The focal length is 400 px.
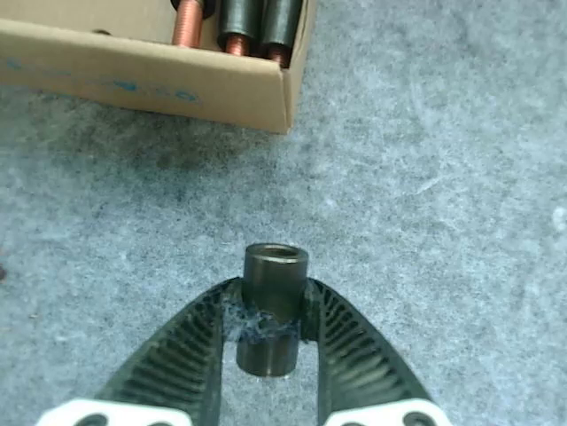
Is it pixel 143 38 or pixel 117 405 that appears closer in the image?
pixel 117 405

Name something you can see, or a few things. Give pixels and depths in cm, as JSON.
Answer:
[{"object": "dark metal sleeve", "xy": [273, 297], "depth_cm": 10.8}, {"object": "box wall", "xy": [134, 72], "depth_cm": 14.0}]

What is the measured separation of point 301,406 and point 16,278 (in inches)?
5.04

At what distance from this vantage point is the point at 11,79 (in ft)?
0.564

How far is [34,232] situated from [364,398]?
155 millimetres

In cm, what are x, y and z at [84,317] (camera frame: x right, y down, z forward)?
(-8.5, 4.2, 16.3)

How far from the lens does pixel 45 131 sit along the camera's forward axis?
176 millimetres

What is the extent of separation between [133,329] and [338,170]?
0.106m

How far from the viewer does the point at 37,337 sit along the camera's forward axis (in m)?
0.162

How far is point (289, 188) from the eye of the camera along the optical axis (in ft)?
0.551

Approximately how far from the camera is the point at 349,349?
0.094 metres

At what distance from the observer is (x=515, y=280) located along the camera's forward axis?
0.159 metres

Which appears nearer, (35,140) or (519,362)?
(519,362)

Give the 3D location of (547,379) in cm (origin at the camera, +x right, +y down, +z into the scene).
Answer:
(9.7, 6.4, 15.3)

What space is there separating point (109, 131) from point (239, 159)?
0.193 feet

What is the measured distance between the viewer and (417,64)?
0.573 feet

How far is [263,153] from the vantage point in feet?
0.561

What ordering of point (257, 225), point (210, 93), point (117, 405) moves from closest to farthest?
point (117, 405), point (210, 93), point (257, 225)
